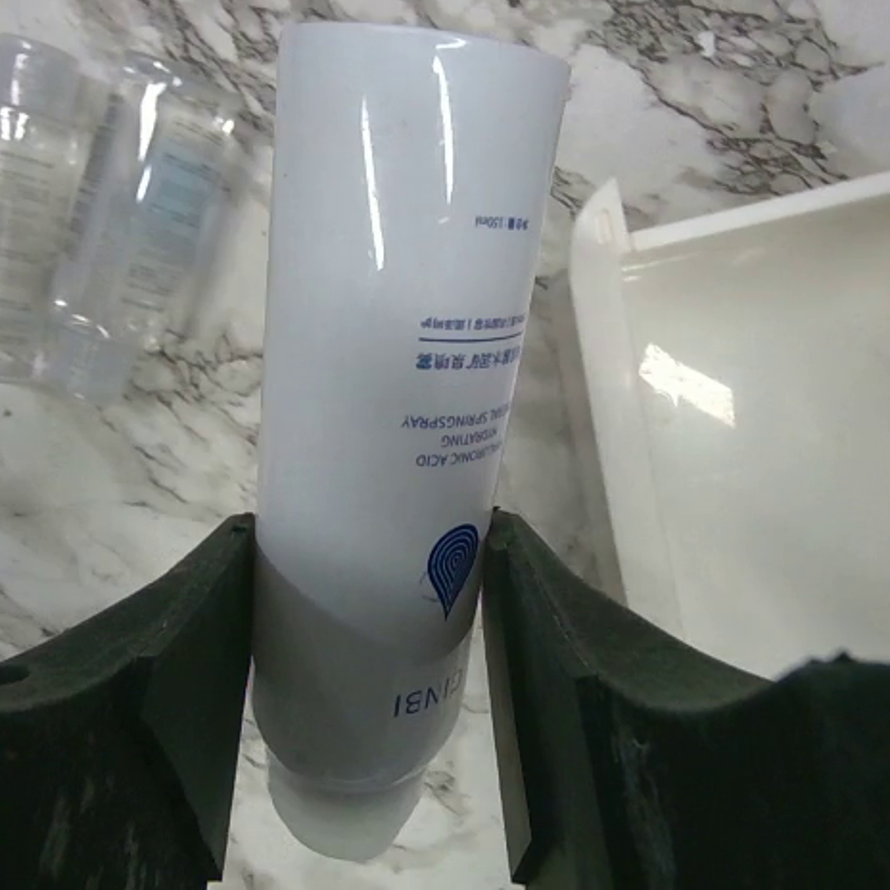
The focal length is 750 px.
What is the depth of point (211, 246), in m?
0.28
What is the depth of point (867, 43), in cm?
25.3
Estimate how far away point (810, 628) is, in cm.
27.9
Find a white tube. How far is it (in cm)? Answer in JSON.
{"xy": [413, 133], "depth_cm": 9.7}
